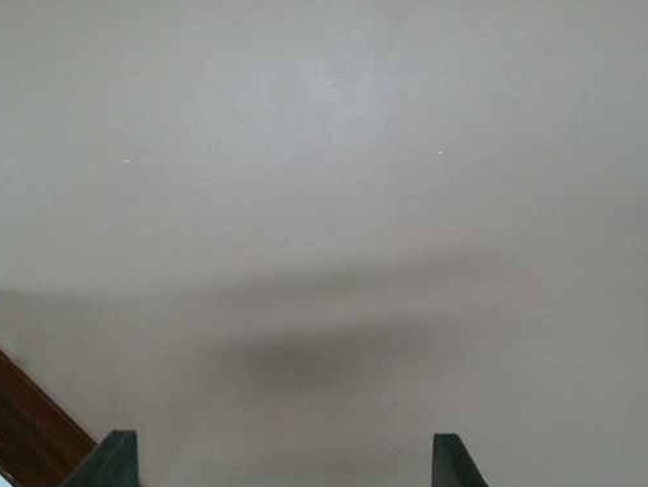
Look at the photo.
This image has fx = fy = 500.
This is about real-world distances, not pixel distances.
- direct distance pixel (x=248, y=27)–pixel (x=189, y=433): 46.5cm
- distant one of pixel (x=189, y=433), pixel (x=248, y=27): pixel (x=189, y=433)
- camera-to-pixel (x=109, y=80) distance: 52.4cm
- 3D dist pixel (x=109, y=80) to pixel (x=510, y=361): 54.1cm
